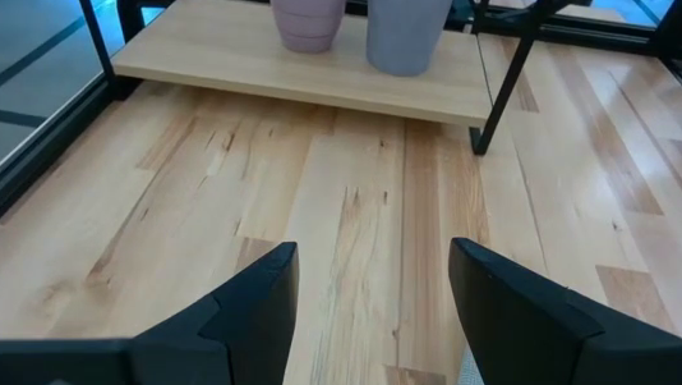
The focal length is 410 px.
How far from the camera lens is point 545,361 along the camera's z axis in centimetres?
6.6

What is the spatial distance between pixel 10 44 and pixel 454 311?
2.528 m

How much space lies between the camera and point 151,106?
44.7 cm

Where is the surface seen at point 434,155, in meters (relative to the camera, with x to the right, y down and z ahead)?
(0.098, -0.039, 0.435)

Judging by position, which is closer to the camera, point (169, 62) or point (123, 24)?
point (169, 62)

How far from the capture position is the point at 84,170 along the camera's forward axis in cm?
37.2

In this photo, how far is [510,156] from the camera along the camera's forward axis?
17.59 inches

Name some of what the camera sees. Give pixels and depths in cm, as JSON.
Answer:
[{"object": "shelf board", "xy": [303, 73], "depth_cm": 43.7}]

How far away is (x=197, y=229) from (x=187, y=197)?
0.039m

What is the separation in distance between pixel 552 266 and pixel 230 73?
35.2cm

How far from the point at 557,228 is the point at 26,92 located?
210.3 centimetres

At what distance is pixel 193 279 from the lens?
1.008 feet

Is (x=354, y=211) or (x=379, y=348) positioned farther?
(x=354, y=211)

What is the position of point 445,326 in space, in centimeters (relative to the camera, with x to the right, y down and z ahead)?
(7.5, 9.7, 30.0)

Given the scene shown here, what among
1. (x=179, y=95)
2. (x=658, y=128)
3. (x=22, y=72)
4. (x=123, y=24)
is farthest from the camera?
(x=22, y=72)

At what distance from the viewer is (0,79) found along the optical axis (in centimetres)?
177.5

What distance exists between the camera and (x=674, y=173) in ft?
1.485

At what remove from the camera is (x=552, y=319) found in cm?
6.5
